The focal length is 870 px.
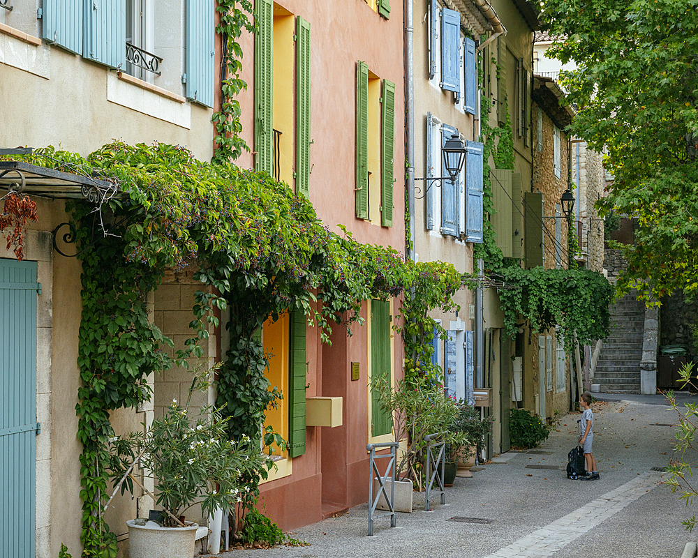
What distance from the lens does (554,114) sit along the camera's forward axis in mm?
23812

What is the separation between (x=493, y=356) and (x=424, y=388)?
5.52 m

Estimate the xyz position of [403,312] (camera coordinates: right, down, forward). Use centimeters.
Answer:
(79, 49, 1249)

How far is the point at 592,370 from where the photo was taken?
102ft

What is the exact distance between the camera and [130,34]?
6.87 meters

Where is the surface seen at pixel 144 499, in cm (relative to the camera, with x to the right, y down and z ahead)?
(-156, 168, 661)

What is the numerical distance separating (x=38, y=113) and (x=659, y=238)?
1042cm

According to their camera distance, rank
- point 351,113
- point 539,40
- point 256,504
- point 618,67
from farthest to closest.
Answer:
point 539,40 → point 618,67 → point 351,113 → point 256,504

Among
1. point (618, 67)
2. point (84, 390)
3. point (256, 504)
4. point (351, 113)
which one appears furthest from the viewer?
point (618, 67)

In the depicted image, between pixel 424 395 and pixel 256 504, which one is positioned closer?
pixel 256 504

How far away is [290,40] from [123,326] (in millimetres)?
4400

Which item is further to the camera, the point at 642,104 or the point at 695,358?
the point at 695,358

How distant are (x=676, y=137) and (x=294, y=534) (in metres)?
9.00

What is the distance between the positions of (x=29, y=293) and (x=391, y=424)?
23.4 ft

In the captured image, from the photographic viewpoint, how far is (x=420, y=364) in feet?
42.6

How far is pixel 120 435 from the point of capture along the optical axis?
20.9ft

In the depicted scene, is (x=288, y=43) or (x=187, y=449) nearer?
(x=187, y=449)

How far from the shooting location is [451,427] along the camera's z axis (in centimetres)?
1306

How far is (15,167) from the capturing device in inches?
176

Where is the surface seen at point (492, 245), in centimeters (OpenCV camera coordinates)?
(280, -66, 1694)

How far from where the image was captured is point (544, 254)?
22047 millimetres

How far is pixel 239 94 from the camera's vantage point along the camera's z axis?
8.13 meters

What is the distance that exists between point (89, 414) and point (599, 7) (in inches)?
463
